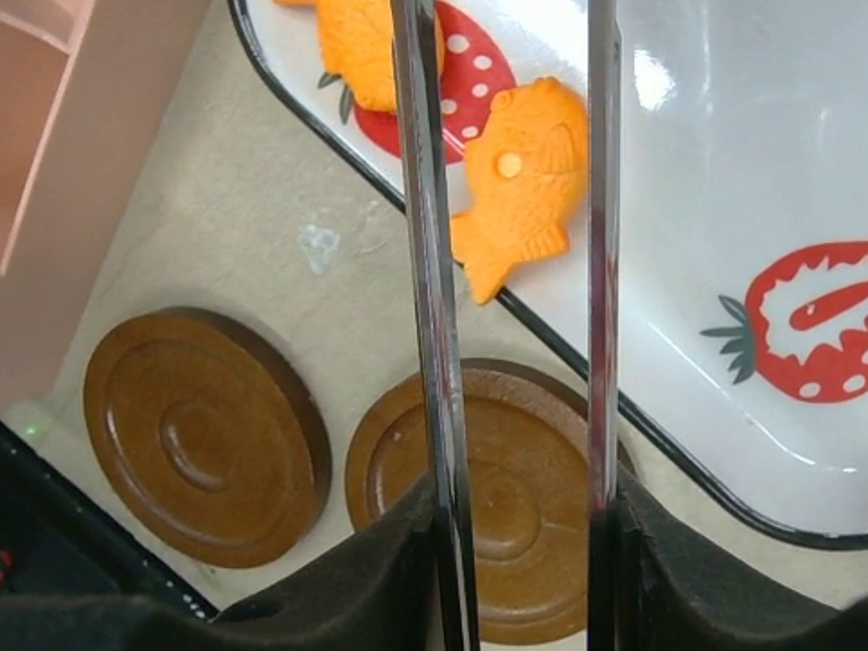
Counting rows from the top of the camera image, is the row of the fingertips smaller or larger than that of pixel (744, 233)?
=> Larger
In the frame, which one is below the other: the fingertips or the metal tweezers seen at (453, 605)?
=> The metal tweezers seen at (453, 605)
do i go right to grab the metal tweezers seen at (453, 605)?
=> Nope
